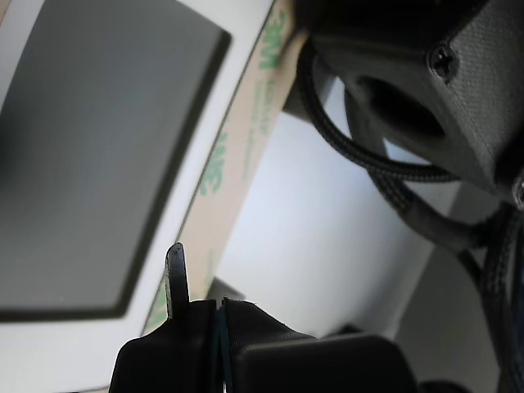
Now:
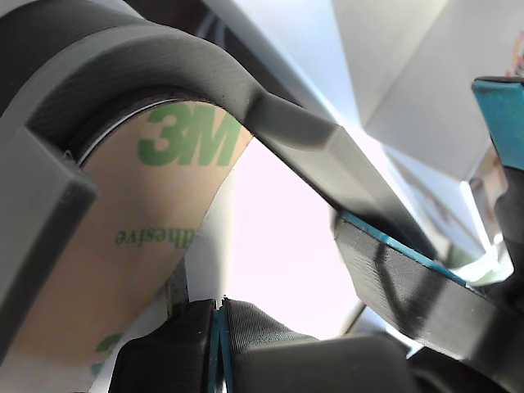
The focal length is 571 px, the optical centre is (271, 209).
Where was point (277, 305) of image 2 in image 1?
out of view
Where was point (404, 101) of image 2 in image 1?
out of view
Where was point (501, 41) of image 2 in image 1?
out of view
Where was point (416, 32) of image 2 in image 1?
out of view
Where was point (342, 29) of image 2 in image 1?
out of view
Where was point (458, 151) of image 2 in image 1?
out of view
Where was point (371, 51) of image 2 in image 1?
out of view
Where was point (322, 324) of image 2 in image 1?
out of view
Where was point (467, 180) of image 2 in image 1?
out of view
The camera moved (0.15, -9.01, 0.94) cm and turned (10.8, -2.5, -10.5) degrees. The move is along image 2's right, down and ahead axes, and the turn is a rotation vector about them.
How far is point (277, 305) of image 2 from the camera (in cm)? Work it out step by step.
In image 1: out of view, so can't triangulate
Estimated depth ≈ 15.7 cm
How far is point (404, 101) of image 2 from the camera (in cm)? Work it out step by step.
In image 1: out of view, so can't triangulate
Estimated depth ≈ 33.7 cm
